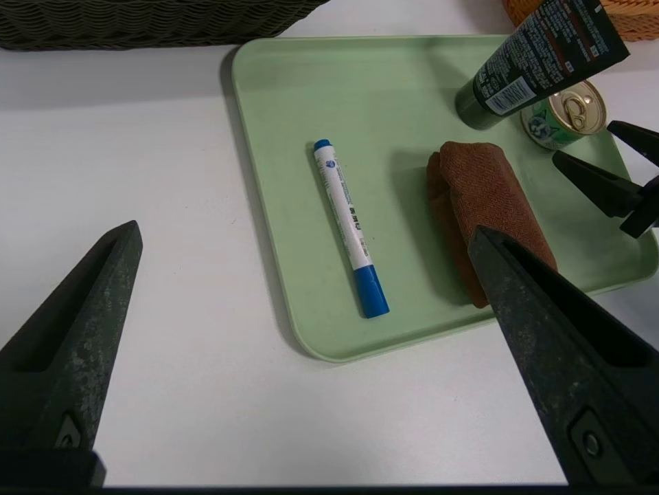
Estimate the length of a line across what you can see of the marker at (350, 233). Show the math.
Real size ≈ 14.3 cm
Endpoints: (319, 140), (377, 315)
Size in pixels = √((377 − 319)² + (315 − 140)²) = 184 px
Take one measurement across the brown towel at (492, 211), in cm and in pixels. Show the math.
Real size ≈ 6.8 cm
Endpoints: (442, 235), (524, 196)
Size in pixels = √((524 − 442)² + (235 − 196)²) = 91 px
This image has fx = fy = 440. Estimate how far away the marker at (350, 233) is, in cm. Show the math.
Depth = focal length × real size ÷ size in pixels = 440 × 14.3 ÷ 184 = 34.2 cm
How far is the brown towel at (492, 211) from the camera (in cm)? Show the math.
Depth = focal length × real size ÷ size in pixels = 440 × 6.8 ÷ 91 = 32.9 cm
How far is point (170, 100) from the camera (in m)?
0.346
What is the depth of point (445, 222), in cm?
35.0
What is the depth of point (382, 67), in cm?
40.8
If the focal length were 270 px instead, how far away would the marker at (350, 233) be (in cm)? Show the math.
Depth = focal length × real size ÷ size in pixels = 270 × 14.3 ÷ 184 = 21.0 cm
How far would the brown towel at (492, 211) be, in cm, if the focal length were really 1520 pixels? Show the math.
Depth = focal length × real size ÷ size in pixels = 1520 × 6.8 ÷ 91 = 113.6 cm
